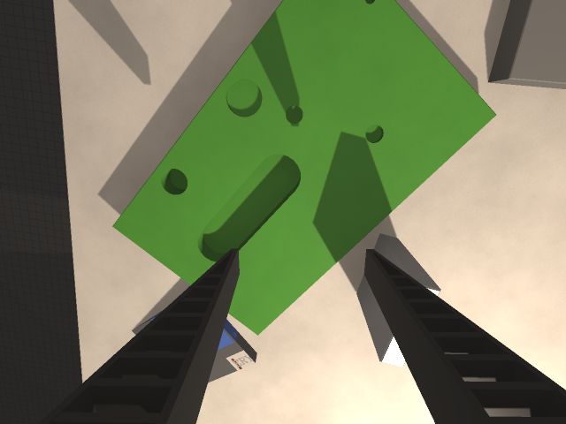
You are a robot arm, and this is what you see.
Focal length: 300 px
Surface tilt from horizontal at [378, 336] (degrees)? 90 deg
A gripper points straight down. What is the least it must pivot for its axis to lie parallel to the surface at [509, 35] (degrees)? 0 deg
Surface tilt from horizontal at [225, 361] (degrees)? 8 deg
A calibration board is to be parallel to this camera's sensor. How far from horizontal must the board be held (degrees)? 18 deg
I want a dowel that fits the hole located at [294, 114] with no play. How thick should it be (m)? 0.01 m
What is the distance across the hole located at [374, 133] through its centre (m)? 0.01 m
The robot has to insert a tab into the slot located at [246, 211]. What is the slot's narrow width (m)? 0.03 m
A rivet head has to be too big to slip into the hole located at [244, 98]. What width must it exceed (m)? 0.02 m
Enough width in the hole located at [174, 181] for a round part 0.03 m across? No
